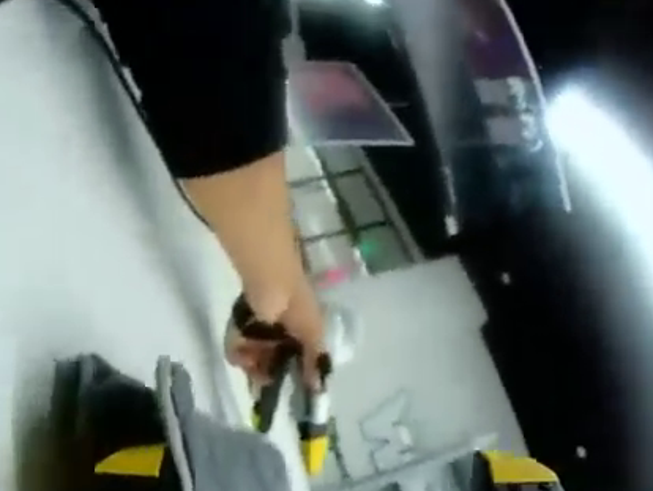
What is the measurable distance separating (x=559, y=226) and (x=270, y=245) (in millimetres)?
2488

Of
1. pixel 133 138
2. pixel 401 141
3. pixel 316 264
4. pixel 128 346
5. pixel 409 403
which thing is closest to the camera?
pixel 128 346

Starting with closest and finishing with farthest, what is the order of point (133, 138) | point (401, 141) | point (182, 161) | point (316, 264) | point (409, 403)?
1. point (182, 161)
2. point (133, 138)
3. point (401, 141)
4. point (409, 403)
5. point (316, 264)

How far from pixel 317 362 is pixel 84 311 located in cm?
23.7

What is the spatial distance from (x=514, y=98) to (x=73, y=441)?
33.62 inches

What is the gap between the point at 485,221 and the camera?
0.616 meters

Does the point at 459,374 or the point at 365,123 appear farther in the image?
the point at 459,374

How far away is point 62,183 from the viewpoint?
135 millimetres

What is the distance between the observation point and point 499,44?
1.999 feet

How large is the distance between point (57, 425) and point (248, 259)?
0.207 metres

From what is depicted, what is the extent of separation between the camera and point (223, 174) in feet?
0.759

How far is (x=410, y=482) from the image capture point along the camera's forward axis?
70.21 inches

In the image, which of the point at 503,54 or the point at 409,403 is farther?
the point at 409,403

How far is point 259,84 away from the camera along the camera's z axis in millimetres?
209

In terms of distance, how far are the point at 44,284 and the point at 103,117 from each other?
0.156 metres

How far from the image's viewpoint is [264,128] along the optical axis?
0.227 meters

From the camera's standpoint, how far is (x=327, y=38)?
13.942 feet

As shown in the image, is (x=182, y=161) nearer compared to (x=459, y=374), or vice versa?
(x=182, y=161)

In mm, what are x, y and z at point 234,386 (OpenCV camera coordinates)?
(-124, 184, 407)

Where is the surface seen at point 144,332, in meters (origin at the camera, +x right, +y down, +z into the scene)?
(-0.122, 0.054, 0.195)

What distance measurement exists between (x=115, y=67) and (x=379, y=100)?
1.722ft

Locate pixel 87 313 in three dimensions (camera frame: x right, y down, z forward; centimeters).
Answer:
(-12.0, 2.9, 13.5)

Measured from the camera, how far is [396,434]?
238.3 cm
